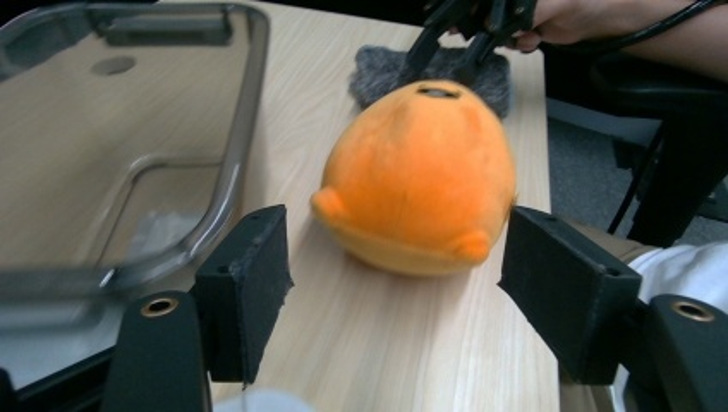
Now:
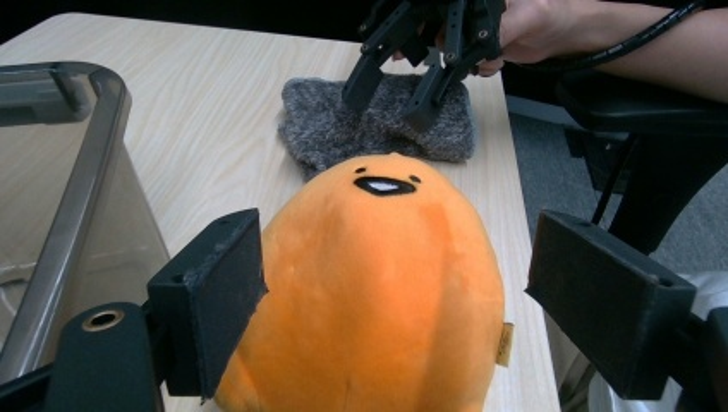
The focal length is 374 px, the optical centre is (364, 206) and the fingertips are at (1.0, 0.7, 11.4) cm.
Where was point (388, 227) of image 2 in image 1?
[438, 113]
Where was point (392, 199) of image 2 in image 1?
[442, 100]
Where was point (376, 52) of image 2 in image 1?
[437, 25]
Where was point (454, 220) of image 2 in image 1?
[484, 121]
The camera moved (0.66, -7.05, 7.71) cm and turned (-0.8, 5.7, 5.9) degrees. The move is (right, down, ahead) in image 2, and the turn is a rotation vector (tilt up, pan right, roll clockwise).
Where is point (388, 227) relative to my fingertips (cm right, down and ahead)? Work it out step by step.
Same point in image 1: (438, 113)
Lens distortion: small
With the camera's turn undone = (438, 113) rotated by (0.8, -5.7, -5.9) degrees = (390, 104)
Shift in y = 104 - 227 = -123 px
Pixels from centre = 104 - 206 = -102 px
Depth = (focal length · move down - pixels from centre · move ahead) / shift = (374 · (-7.05) - (-102) · 7.71) / (-123) = (-2636.7 - (-786.42)) / (-123) = -1850.28 / (-123) = 15.0 cm
Right of the camera = (x - centre x) · depth / focal length = (388 - 364) · 15.0 / 374 = 1.0 cm
Down from the camera = (y - centre y) · depth / focal length = (227 - 206) · 15.0 / 374 = 0.8 cm
Offset = (right, down, depth) - fingertips = (1.0, 0.8, 15.0) - (1.0, 0.7, 11.4) = (0.0, 0.1, 3.6) cm
If I closed now, would that point be between the fingertips? no
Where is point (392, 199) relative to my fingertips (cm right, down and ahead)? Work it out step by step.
Same point in image 1: (442, 100)
Lens distortion: small
With the camera's turn undone = (442, 100) rotated by (0.8, -5.7, -5.9) degrees = (393, 90)
Shift in y = 90 - 199 = -109 px
Pixels from centre = 90 - 206 = -116 px
Depth = (focal length · move down - pixels from centre · move ahead) / shift = (374 · (-7.05) - (-116) · 7.71) / (-109) = (-2636.7 - (-894.36)) / (-109) = -1742.34 / (-109) = 16.0 cm
Right of the camera = (x - centre x) · depth / focal length = (392 - 364) · 16.0 / 374 = 1.2 cm
Down from the camera = (y - centre y) · depth / focal length = (199 - 206) · 16.0 / 374 = -0.3 cm
Offset = (right, down, depth) - fingertips = (1.2, -0.3, 16.0) - (1.0, 0.7, 11.4) = (0.2, -1.0, 4.6) cm
If I closed now, would that point be between the fingertips? no
